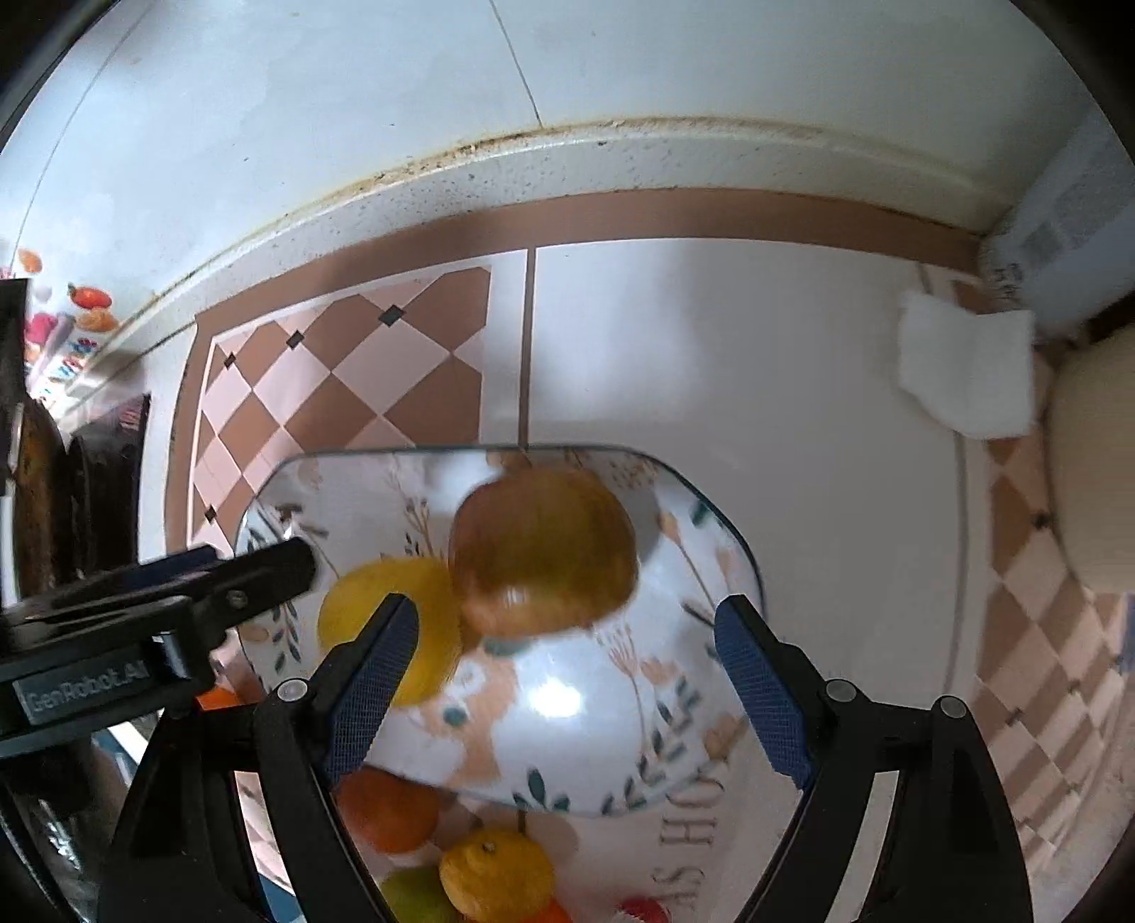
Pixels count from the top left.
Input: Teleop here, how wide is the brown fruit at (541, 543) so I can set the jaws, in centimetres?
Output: roughly 6.0 cm
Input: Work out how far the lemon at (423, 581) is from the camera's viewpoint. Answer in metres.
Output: roughly 0.149 m
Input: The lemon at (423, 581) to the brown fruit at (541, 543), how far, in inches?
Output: roughly 2.1 in
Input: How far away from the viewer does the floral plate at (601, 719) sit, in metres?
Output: roughly 0.173 m
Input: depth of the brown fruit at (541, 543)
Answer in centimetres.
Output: roughly 12.7 cm
